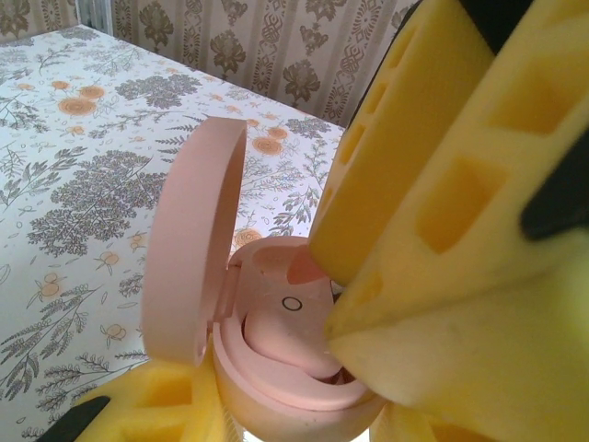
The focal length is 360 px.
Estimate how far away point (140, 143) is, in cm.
41.9
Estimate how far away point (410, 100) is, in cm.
6.7
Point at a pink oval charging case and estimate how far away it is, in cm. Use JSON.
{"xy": [262, 303], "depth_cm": 7.6}
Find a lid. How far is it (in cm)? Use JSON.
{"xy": [193, 226], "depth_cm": 5.3}
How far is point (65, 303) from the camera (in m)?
0.263
